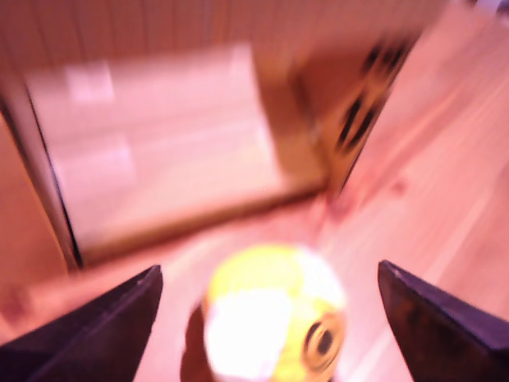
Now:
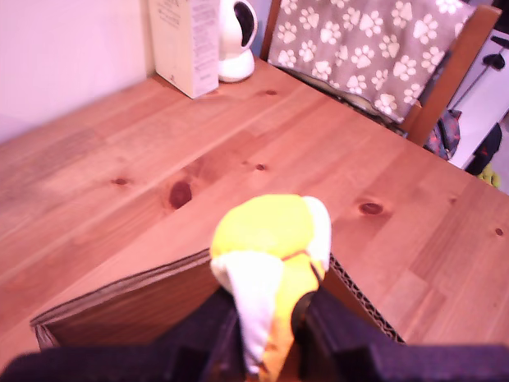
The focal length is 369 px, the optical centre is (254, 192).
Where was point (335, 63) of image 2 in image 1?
out of view
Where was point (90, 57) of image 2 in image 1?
out of view
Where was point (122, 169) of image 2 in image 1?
out of view
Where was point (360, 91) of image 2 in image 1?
out of view
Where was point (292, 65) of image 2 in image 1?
out of view
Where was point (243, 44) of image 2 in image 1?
out of view
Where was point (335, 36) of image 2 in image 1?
out of view
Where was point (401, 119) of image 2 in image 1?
out of view
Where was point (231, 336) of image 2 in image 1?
on the gripper
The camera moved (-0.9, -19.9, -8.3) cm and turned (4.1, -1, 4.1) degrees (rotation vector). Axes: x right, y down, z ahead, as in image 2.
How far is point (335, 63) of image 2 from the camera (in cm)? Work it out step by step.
Match in image 1: out of view, so can't triangulate
Depth by eye: about 63.6 cm
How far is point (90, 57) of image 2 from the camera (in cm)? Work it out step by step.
Match in image 1: out of view, so can't triangulate
Depth by eye: about 51.7 cm
